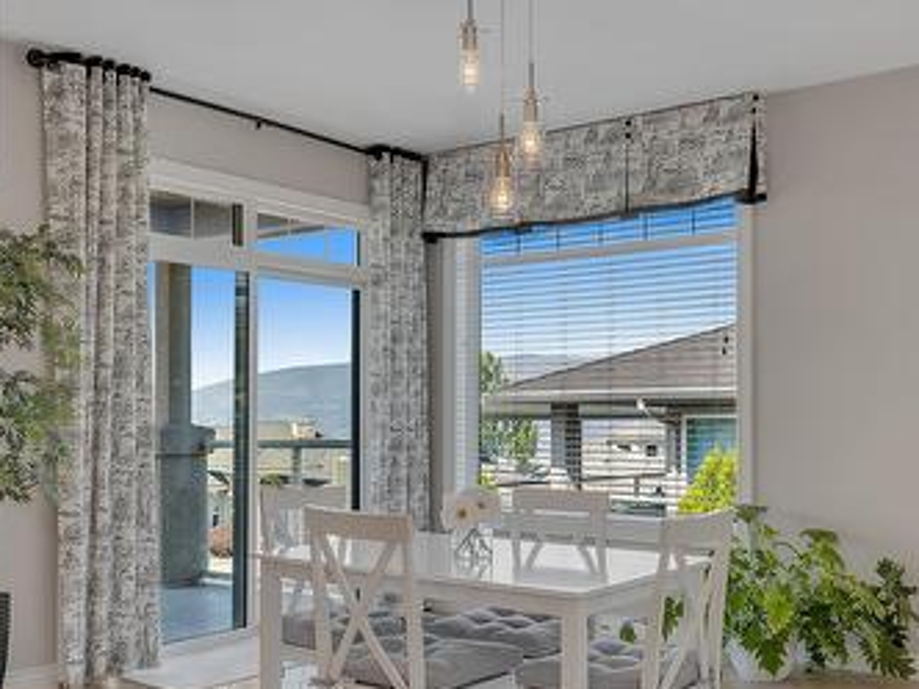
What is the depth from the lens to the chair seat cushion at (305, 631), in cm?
321.7
